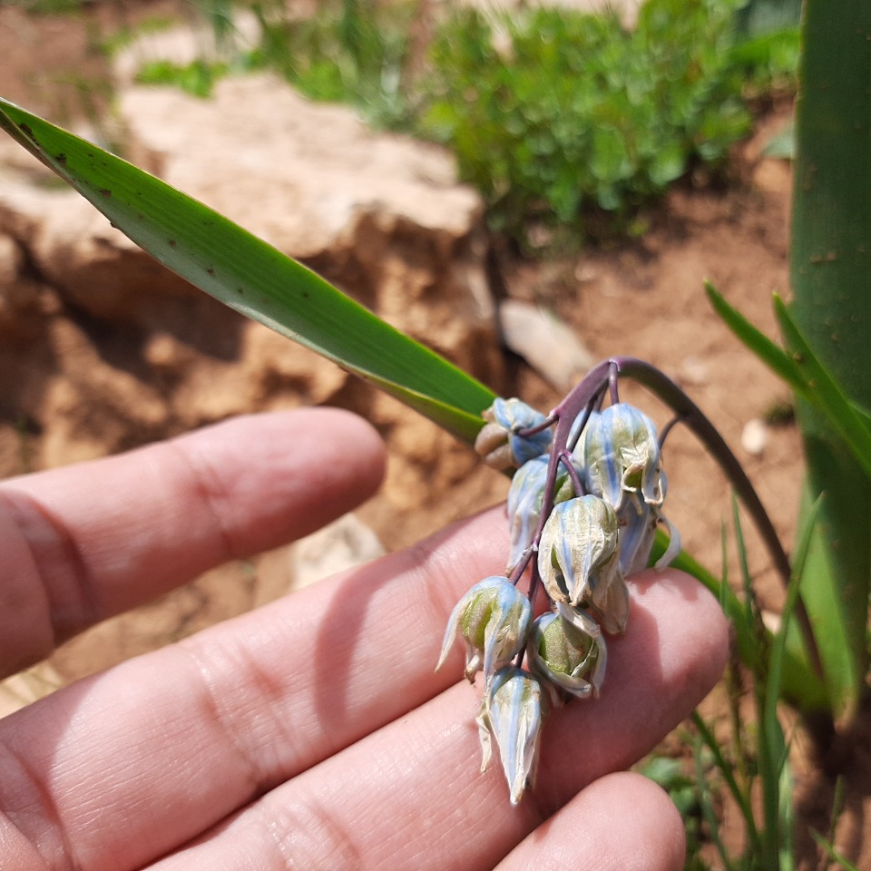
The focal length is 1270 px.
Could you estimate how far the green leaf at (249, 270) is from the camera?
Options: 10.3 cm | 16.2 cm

16.2 cm

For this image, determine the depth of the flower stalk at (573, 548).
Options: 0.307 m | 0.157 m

0.157 m

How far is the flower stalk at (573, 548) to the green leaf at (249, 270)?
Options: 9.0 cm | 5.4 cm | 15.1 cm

5.4 cm

